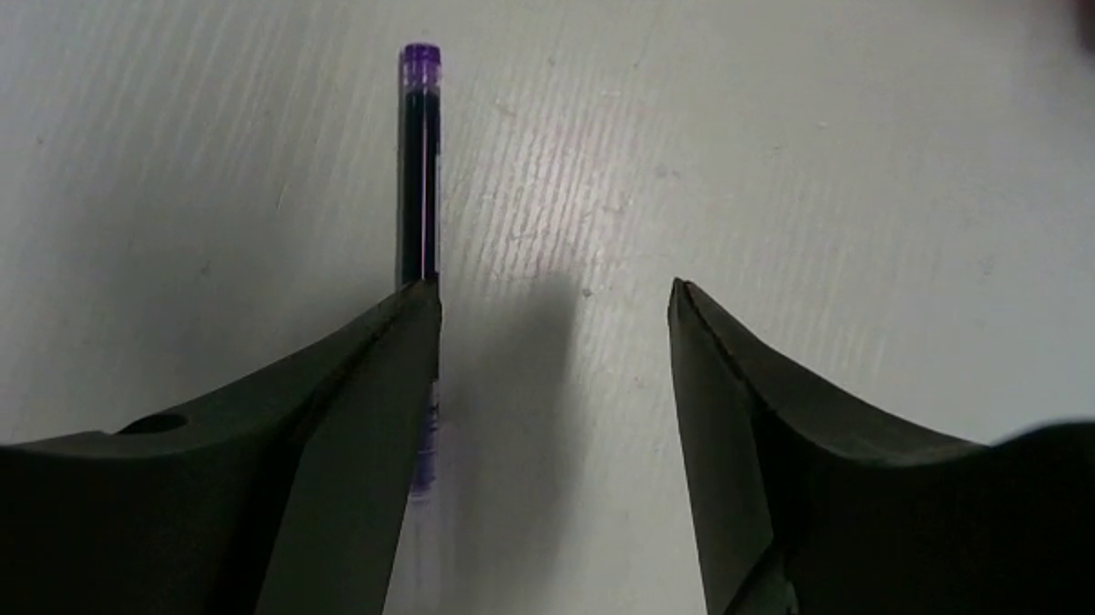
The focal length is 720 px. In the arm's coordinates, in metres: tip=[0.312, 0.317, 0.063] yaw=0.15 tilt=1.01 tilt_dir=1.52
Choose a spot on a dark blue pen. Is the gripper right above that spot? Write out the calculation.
Dark blue pen: pixel (419, 246)
Going straight down, the gripper lands at: (508, 296)
Error right in the image ≈ -0.024 m
Error up in the image ≈ 0.013 m
Image right, in the arm's axes = (cos(yaw), sin(yaw)) = (cos(0.15), sin(0.15)) = (0.989, 0.149)
Image up, in the arm's axes = (-sin(yaw), cos(yaw)) = (-0.149, 0.989)
Move = error right × image right + error up × image up = -0.024 × (0.989, 0.149) + 0.013 × (-0.149, 0.989) = (-0.026, 0.009) m
Goal = tip + move = (0.312, 0.317) + (-0.026, 0.009) = (0.286, 0.326) m
Distance to move = √((-0.026)² + 0.009²) = 0.028 m
Lined up (within 0.02 m)? 0.028 ≥ 0.02, so no
